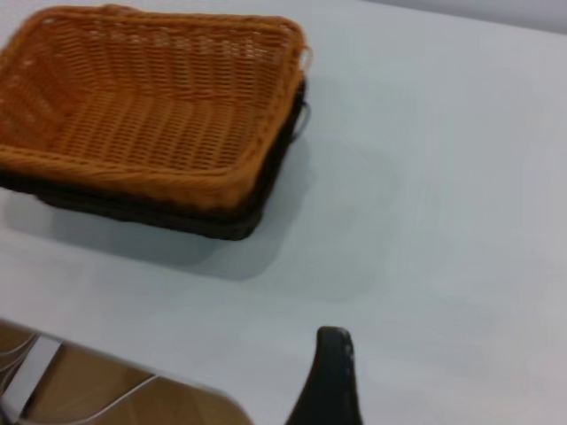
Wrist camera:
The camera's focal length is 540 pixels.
what is the distance from camera to point (350, 115) minus the distance to point (130, 333)
Answer in inches. Answer in a sentence.

I'd say 5.5 inches.

Depth to point (355, 341), please. Answer in inches. Tell me briefly.

4.5 inches from the camera.

please estimate depth for point (543, 185)
Answer in inches. Tell me briefly.

22.5 inches, roughly.

what depth is point (134, 75) at
Answer in inches. Tell me briefly.

Roughly 24.1 inches.

What's the distance to point (211, 96) from the camera position, in inches? Answer in a sentence.

Point (211, 96) sits about 23.8 inches away.

How far away does point (440, 325) sit from the point where this was shot, in inches? Answer in a sentence.

I'd estimate 19.2 inches.

Please estimate how far point (543, 185) lies from point (134, 75). Answer in inches. Answer in a sentence.

They're about 18.1 inches apart.

Any idea how far point (440, 325) is from point (355, 341), in inches? Tell me briefly.

roughly 15.8 inches

